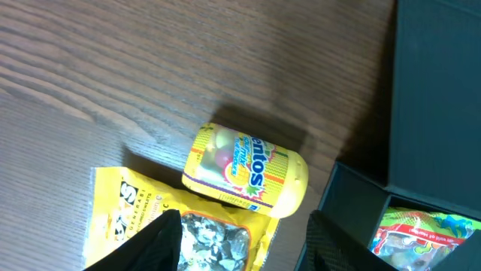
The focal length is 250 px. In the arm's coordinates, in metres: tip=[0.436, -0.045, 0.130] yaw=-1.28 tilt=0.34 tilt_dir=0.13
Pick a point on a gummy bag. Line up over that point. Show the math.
Gummy bag: pixel (228, 233)
Where the gripper would land: (234, 167)
Gap right in the image ≈ -0.005 m
Gap up in the image ≈ -0.065 m
Image right, in the arm's axes = (cos(yaw), sin(yaw)) = (cos(-1.28), sin(-1.28)) = (0.287, -0.958)
Image up, in the arm's axes = (-sin(yaw), cos(yaw)) = (0.958, 0.287)
Move = gap right × image right + gap up × image up = -0.005 × (0.287, -0.958) + (-0.065) × (0.958, 0.287) = (-0.064, -0.014) m
Goal = tip + move = (0.436, -0.045) + (-0.064, -0.014) = (0.372, -0.059) m
Length of the move = √((-0.064)² + (-0.014)²) = 0.066 m
Lined up before moving (within 0.02 m)? 0.066 ≥ 0.02, so no
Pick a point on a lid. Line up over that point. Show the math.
Lid: pixel (434, 161)
Where the gripper would land: (234, 167)
Gap right in the image ≈ 0.137 m
Gap up in the image ≈ 0.009 m
Image right, in the arm's axes = (cos(yaw), sin(yaw)) = (cos(-1.28), sin(-1.28)) = (0.287, -0.958)
Image up, in the arm's axes = (-sin(yaw), cos(yaw)) = (0.958, 0.287)
Move = gap right × image right + gap up × image up = 0.137 × (0.287, -0.958) + 0.009 × (0.958, 0.287) = (0.048, -0.129) m
Goal = tip + move = (0.436, -0.045) + (0.048, -0.129) = (0.484, -0.174) m
Length of the move = √(0.048² + (-0.129)²) = 0.138 m
Lined up before moving (within 0.02 m)? 0.138 ≥ 0.02, so no
